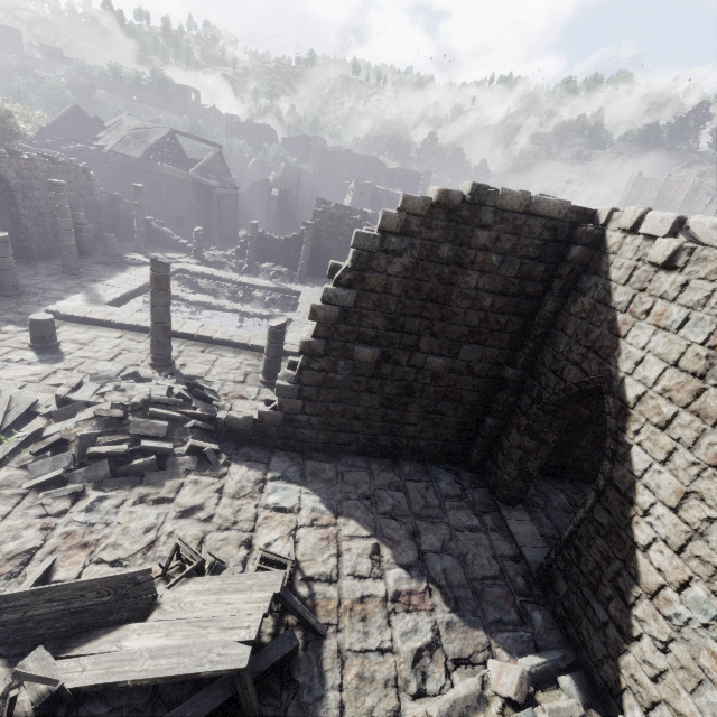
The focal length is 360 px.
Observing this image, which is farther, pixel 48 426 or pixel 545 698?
pixel 48 426

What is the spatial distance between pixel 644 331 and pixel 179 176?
34.9m

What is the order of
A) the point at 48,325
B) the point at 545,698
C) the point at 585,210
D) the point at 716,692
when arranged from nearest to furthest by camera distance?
the point at 716,692 → the point at 545,698 → the point at 585,210 → the point at 48,325

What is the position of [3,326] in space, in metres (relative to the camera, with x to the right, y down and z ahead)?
(-11.50, -1.04, 11.62)

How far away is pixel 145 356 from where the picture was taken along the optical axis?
11664 millimetres

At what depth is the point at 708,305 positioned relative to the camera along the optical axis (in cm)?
489

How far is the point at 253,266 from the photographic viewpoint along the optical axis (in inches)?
938

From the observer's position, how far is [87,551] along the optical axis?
5973 mm

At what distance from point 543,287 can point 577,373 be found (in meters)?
2.06

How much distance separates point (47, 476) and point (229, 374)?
558cm

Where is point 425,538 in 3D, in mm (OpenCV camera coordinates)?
(1424, 3842, 7660)

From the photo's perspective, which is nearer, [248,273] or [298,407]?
[298,407]

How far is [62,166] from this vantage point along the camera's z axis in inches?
731

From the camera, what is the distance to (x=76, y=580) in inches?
198

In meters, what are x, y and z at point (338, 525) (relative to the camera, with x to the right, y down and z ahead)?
(-0.41, 3.52, 7.53)

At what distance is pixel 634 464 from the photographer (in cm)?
557

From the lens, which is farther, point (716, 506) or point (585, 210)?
point (585, 210)

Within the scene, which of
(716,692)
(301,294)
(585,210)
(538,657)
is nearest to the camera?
(716,692)

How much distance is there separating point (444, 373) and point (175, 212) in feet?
105

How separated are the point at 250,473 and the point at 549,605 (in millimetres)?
6631

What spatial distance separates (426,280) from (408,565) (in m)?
5.77

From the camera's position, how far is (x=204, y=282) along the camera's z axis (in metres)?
21.0

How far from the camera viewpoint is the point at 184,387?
9.62 meters
